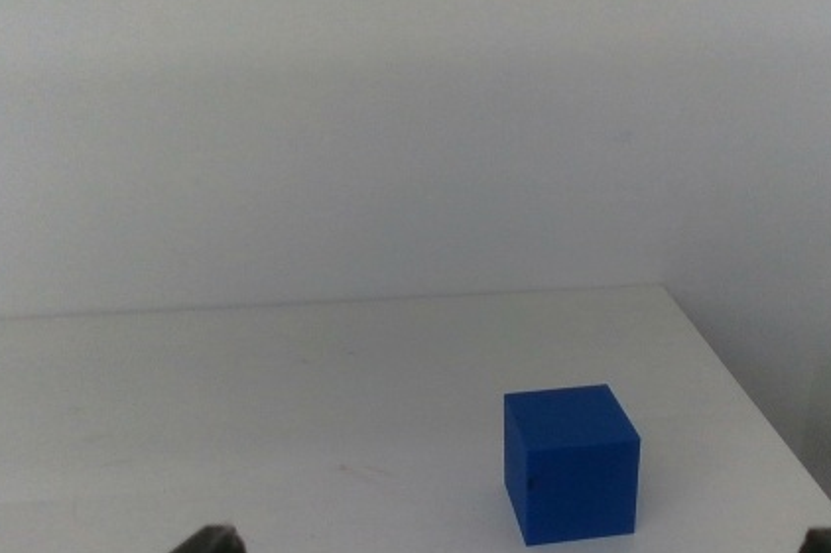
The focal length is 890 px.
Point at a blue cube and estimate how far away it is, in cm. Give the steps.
Pixel: (568, 463)
Endpoints: (566, 387), (580, 540)
Span in the image = √((580 - 566)² + (540 - 387)²) = 154 px
Physical span ≈ 7.0 cm
Distance = focal length × physical span / span in the image = 890 × 7.0 / 154 = 40.5 cm
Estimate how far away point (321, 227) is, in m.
0.63
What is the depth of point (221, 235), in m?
0.63
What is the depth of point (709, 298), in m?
0.69
